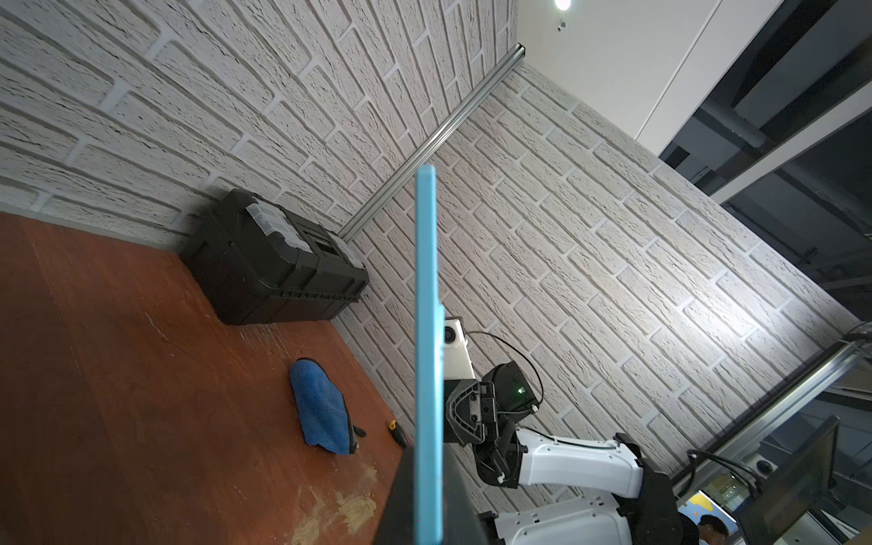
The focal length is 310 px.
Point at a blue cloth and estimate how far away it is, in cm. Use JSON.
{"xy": [321, 405], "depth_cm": 53.6}
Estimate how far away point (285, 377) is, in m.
0.58
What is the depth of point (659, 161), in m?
0.74
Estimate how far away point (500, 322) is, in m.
0.79
